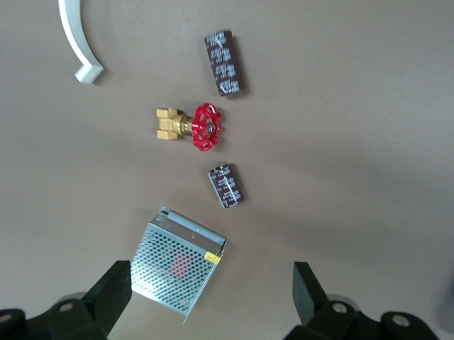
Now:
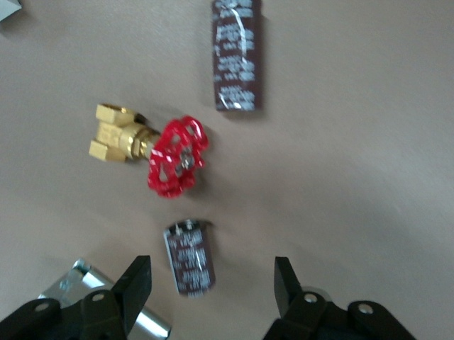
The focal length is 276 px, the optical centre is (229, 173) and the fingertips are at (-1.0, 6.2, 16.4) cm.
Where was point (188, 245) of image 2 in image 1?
[222, 175]
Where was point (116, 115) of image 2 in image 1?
[168, 112]
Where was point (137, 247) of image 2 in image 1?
[194, 190]
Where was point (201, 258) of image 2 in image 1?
[232, 183]
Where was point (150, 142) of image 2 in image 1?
[189, 122]
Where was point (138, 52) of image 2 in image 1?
[170, 74]
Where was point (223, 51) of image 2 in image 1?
[216, 63]
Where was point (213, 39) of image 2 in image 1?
[209, 58]
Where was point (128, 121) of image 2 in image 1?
[174, 114]
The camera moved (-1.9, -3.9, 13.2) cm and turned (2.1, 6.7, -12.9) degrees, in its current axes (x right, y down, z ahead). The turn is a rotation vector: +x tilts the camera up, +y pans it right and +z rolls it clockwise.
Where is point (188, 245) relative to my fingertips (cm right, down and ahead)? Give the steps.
In image 1: (222, 175)
Lens distortion: small
With the camera's turn undone = (222, 175) rotated by (-2.1, -6.7, 12.9) degrees = (188, 180)
Parallax in y = 180 - 245 = -65 px
Pixels from centre = 180 - 173 = 7 px
Depth = (focal length × move down - pixels from centre × move ahead) / parallax = (276 × (-3.9) - 7 × 13.2) / (-65) = (-1076.4 - 92.4) / (-65) = -1168.8 / (-65) = 18.0 cm
Right of the camera = (x - centre x) × depth / focal length = (188 - 229) × 18.0 / 276 = -2.7 cm
Down from the camera = (y - centre y) × depth / focal length = (245 - 173) × 18.0 / 276 = 4.7 cm
From the fingertips = (right, down, depth) - fingertips = (-2.7, 4.7, 18.0) - (-1.0, 6.2, 16.4) = (-1.7, -1.5, 1.6) cm
If I closed now, would that point be between the fingertips? no
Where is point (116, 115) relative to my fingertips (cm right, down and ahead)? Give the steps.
In image 1: (168, 112)
Lens distortion: small
With the camera's turn undone = (168, 112) rotated by (-2.1, -6.7, 12.9) degrees = (149, 105)
Parallax in x = 149 - 116 = 33 px
Pixels from centre = 149 - 229 = -80 px
Depth = (focal length × move right - pixels from centre × move ahead) / parallax = (276 × (-1.9) - (-80) × 13.2) / 33 = (-524.4 - (-1056)) / 33 = 531.6 / 33 = 16.1 cm
Right of the camera = (x - centre x) × depth / focal length = (116 - 229) × 16.1 / 276 = -6.6 cm
Down from the camera = (y - centre y) × depth / focal length = (115 - 173) × 16.1 / 276 = -3.4 cm
From the fingertips = (right, down, depth) - fingertips = (-6.6, -3.4, 16.1) - (-1.0, 6.2, 16.4) = (-5.6, -9.6, -0.3) cm
If I closed now, would that point be between the fingertips? no
